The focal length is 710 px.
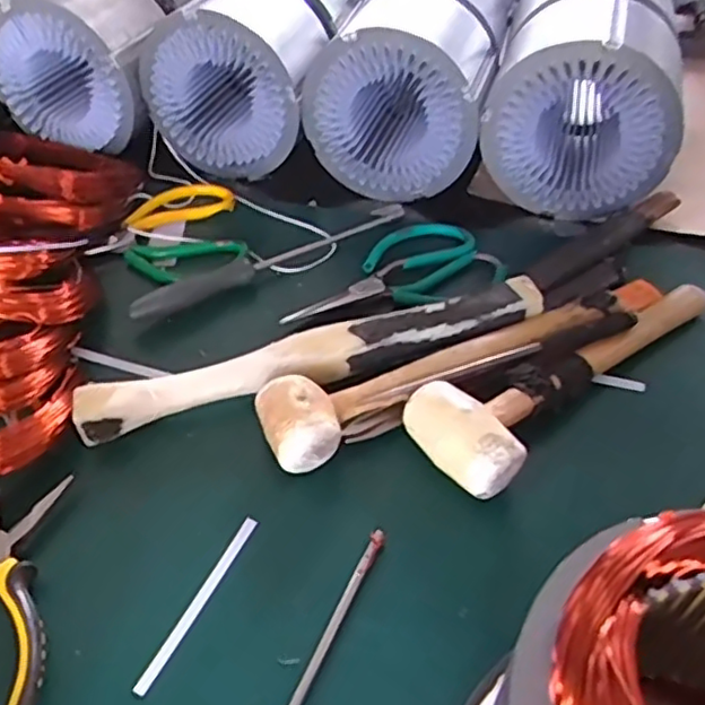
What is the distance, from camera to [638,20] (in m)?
0.62

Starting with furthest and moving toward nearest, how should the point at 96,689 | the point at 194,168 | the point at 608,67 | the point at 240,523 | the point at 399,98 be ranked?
the point at 194,168 > the point at 399,98 > the point at 608,67 > the point at 240,523 > the point at 96,689

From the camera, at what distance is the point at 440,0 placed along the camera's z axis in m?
0.66

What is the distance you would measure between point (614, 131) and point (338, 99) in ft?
0.77

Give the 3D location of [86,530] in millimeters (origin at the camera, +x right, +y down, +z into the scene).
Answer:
(-160, 107, 426)

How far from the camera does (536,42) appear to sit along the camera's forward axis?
0.65 metres

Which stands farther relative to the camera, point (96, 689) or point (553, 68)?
point (553, 68)

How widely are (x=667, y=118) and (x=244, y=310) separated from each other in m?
0.37

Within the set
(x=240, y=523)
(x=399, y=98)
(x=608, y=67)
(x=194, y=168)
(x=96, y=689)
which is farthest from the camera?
(x=194, y=168)

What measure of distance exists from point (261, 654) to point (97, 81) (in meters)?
0.54

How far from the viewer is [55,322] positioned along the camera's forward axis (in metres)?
0.52

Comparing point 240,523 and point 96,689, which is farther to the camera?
point 240,523

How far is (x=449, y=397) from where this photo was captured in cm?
43.8

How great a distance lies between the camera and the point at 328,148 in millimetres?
661

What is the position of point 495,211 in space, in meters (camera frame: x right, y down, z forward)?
(0.135, -0.133, 0.671)

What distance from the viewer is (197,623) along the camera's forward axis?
38.8 centimetres

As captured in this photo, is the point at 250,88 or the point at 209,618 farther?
the point at 250,88

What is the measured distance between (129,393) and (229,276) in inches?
5.56

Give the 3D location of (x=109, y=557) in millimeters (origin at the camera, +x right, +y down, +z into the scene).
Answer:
(-143, 121, 416)

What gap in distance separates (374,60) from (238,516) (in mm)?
390

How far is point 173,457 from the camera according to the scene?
467 mm

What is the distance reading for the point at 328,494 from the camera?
0.44 metres

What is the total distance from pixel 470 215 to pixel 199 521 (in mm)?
391
